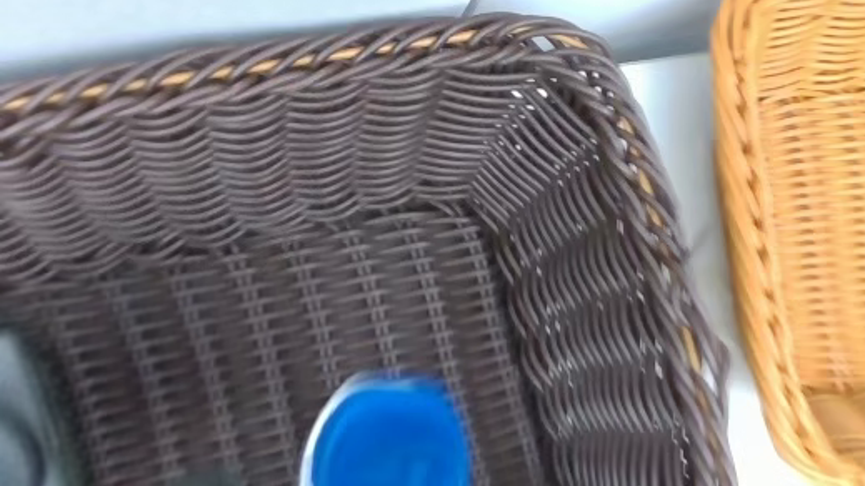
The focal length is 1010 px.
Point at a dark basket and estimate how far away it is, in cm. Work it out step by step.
Position in the image: (242, 228)
Edges: (70, 388), (695, 308)
Size in pixels = √((695 − 70)² + (388 − 308)²) = 630 px
Actual size ≈ 21.0 cm
Depth = focal length × actual size / size in pixels = 1010 × 21.0 / 630 = 33.7 cm
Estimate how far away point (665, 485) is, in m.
0.315
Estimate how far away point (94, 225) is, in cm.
32.8
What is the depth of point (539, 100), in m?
0.328
